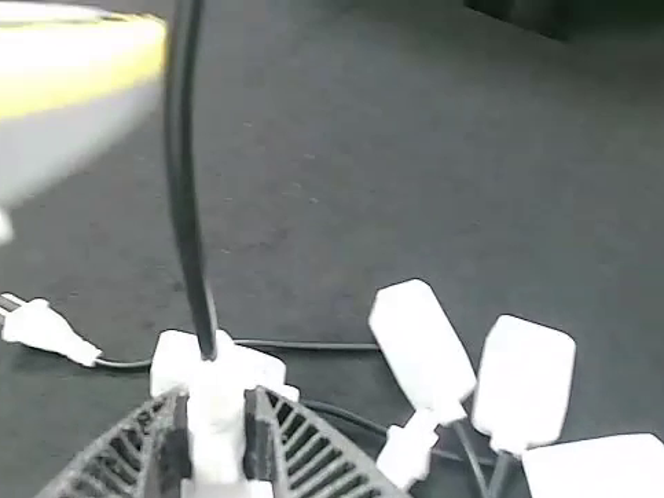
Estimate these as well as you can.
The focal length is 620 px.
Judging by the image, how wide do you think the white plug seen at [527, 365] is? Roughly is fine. 35 millimeters.
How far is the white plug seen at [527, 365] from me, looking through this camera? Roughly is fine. 254 millimeters.
